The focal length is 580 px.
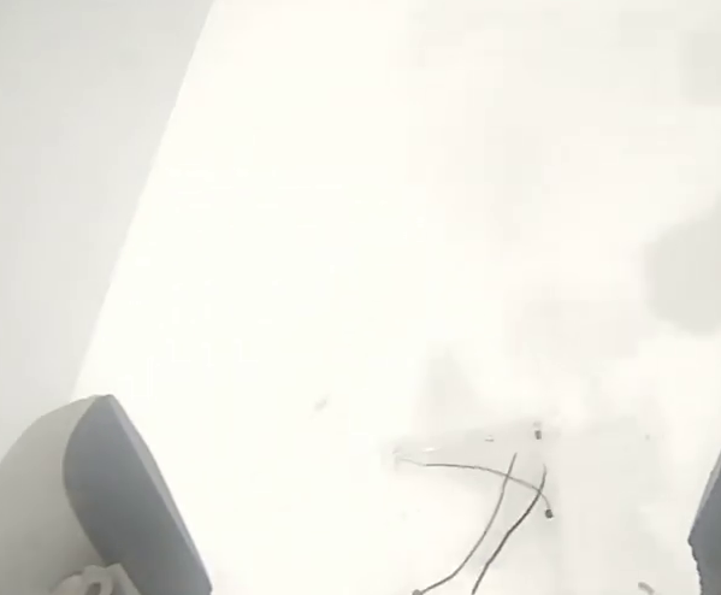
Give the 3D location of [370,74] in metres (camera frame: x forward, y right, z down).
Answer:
(0.411, 0.008, -0.144)

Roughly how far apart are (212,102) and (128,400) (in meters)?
0.214

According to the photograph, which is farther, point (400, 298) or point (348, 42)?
point (348, 42)

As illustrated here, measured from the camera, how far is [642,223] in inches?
12.46

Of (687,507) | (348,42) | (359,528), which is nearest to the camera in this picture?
(687,507)

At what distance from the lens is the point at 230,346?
385 mm

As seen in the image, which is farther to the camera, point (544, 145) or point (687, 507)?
point (544, 145)

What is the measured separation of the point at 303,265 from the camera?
385mm

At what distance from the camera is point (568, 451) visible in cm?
29.1

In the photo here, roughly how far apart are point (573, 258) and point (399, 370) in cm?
11.9

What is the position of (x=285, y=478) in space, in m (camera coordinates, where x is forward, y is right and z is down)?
(0.345, -0.046, 0.109)

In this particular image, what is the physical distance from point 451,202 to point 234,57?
20.1 centimetres

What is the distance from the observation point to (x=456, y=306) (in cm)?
34.1

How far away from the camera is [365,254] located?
0.372 meters

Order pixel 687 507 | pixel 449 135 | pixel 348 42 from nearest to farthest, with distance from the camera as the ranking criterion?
pixel 687 507, pixel 449 135, pixel 348 42

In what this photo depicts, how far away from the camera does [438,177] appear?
0.371m

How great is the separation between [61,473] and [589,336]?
27.7cm

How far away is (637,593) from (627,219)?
204mm

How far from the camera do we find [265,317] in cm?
38.3

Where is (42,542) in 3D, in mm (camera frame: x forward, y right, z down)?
(84, -47, 35)

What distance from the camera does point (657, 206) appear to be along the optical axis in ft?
1.037

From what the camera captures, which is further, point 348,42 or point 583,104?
point 348,42

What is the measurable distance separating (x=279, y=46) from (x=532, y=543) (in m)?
0.369
